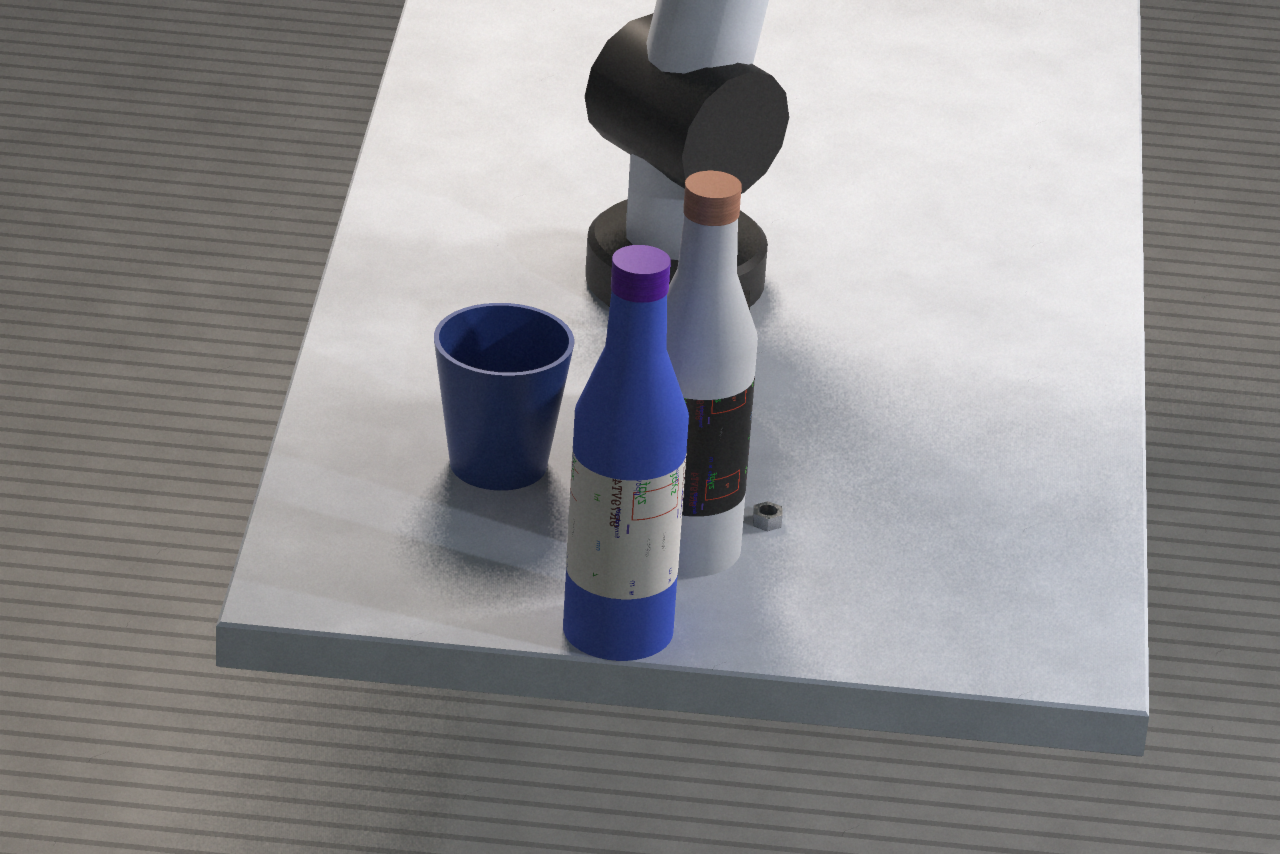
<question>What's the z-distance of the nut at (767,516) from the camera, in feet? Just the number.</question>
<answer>8</answer>
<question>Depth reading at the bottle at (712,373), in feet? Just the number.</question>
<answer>8</answer>
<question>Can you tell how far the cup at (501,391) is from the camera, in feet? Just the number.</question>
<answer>8</answer>
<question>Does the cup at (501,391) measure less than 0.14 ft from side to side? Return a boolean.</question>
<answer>false</answer>
